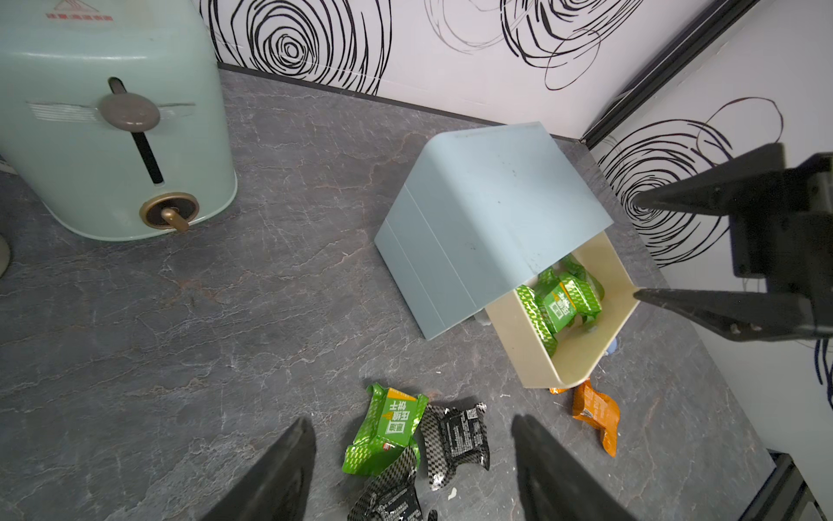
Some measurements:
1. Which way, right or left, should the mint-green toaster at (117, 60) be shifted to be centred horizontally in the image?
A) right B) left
A) right
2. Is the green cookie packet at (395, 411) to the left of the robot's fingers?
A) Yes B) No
A) Yes
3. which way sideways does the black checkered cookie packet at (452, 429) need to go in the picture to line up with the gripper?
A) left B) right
A) left
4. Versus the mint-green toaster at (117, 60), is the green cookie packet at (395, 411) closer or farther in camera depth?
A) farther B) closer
A) farther
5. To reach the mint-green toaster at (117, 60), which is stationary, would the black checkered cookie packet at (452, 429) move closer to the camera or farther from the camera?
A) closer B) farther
A) closer
